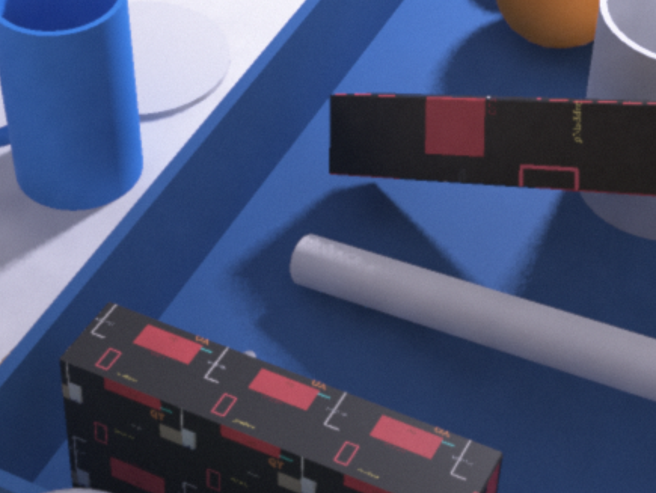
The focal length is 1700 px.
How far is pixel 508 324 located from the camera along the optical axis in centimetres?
73.6

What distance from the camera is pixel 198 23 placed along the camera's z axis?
0.956 meters

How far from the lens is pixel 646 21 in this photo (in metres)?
0.844

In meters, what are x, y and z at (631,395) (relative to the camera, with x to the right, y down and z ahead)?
(0.136, 0.067, 0.765)

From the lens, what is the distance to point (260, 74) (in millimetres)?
813

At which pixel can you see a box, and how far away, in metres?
[284, 477], 0.640 metres

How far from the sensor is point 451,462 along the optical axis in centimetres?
62.8

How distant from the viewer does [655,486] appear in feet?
2.394

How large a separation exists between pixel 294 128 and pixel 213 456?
0.269 meters

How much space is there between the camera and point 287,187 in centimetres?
86.1

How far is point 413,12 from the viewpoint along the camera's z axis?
965 millimetres

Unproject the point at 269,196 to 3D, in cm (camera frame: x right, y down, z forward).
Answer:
(-3.0, -2.5, 85.6)
